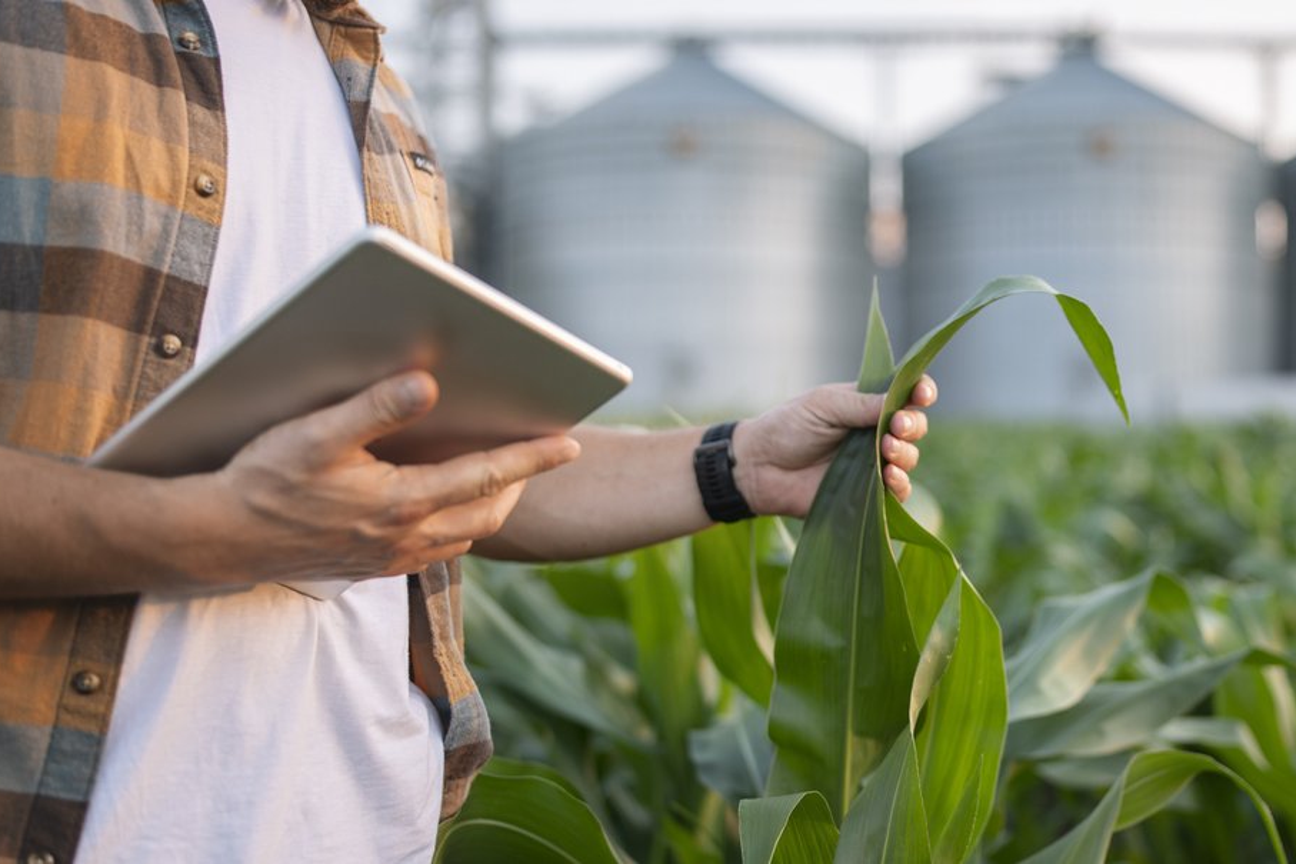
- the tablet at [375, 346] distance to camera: 86.8 centimetres
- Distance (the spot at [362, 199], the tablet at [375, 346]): 8.2 centimetres
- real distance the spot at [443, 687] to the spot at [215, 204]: 24.6 centimetres
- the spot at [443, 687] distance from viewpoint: 90.9 centimetres
